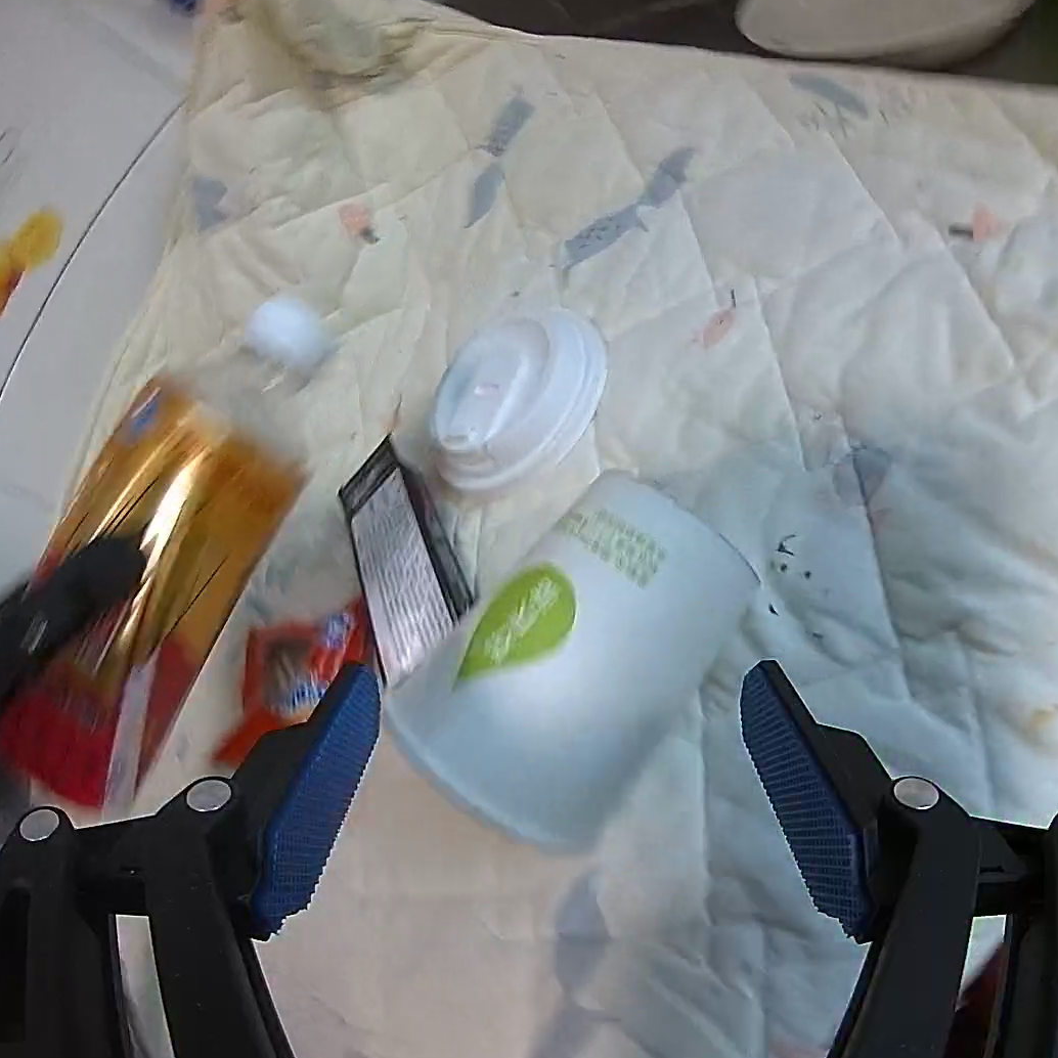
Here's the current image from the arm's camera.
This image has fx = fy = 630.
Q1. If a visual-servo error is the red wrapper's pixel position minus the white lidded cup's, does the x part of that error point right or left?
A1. left

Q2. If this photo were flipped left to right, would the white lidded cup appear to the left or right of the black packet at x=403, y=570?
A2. left

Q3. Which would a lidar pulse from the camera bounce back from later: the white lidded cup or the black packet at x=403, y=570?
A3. the black packet

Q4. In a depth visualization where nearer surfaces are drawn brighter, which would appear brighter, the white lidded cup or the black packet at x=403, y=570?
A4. the white lidded cup

